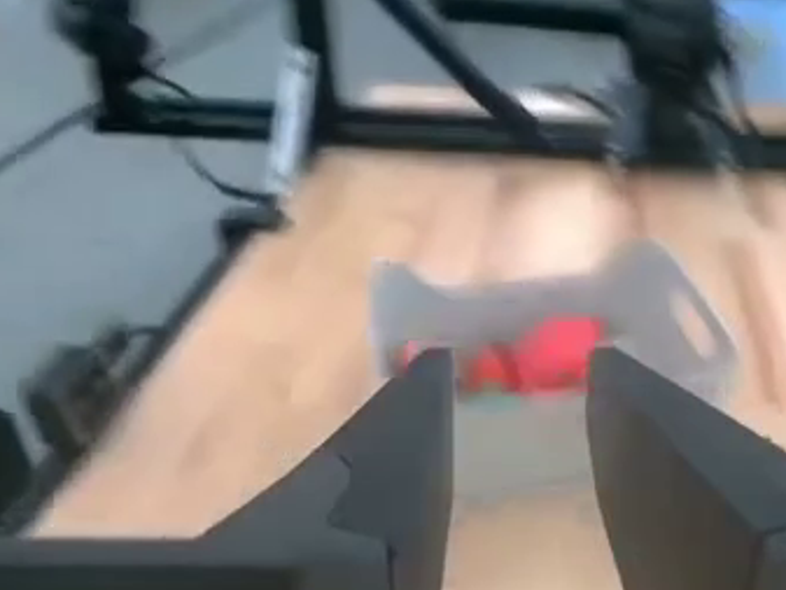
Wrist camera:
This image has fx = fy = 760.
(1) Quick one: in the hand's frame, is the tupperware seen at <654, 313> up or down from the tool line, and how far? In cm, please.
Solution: down: 16.1
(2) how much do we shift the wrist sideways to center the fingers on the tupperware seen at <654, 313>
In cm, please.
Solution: right: 11.6
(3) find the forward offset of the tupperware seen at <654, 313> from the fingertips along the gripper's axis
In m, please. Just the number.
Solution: 0.350
